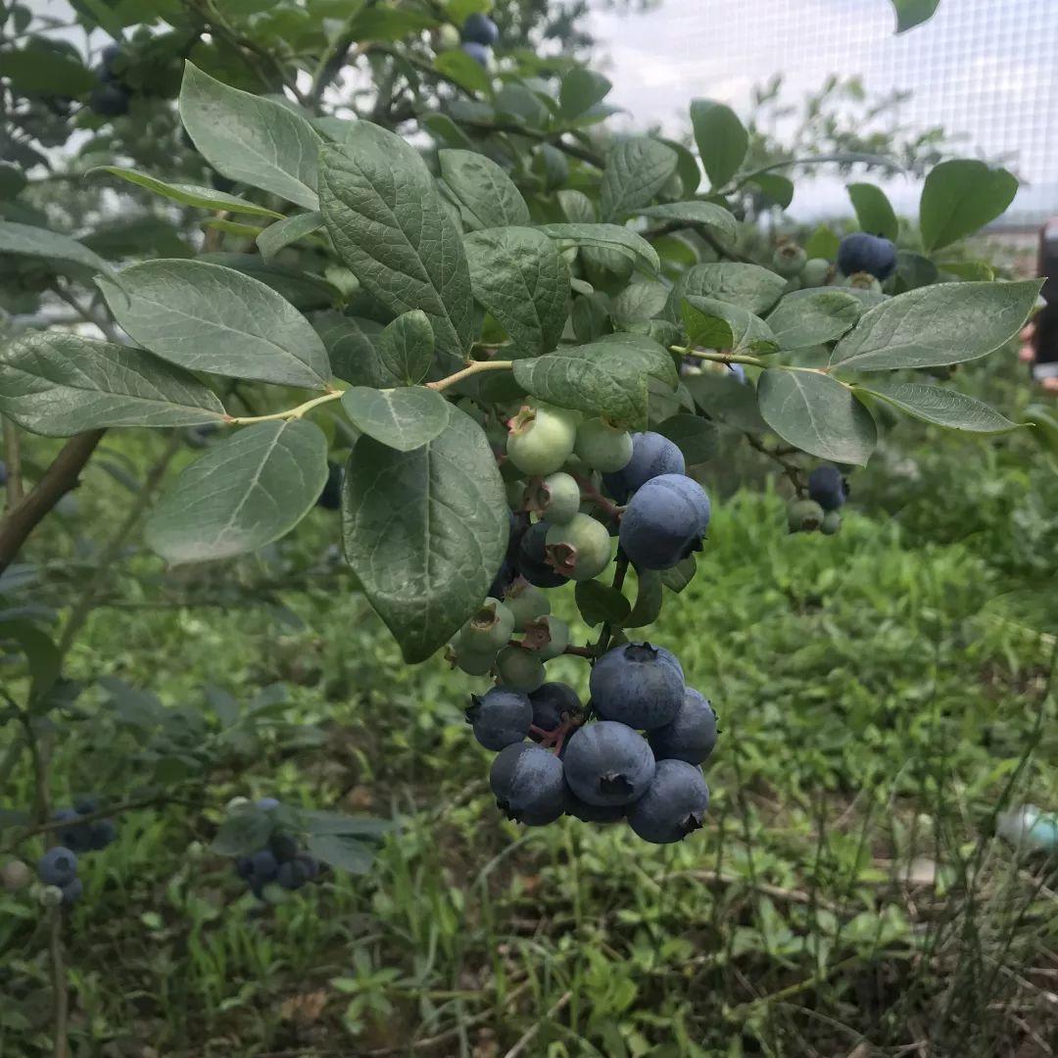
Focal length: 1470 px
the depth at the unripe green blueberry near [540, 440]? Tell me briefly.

Close to 26.0 cm.

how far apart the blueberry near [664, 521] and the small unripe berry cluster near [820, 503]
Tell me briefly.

I get 15.1 cm.

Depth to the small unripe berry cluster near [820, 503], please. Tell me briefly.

I'd estimate 40.1 cm.

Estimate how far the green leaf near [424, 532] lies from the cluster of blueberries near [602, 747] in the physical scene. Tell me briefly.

Best guess: 6.2 cm.

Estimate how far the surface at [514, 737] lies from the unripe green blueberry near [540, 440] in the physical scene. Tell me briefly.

Roughly 6.6 cm in a straight line.

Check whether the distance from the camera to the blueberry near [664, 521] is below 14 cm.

Nope.

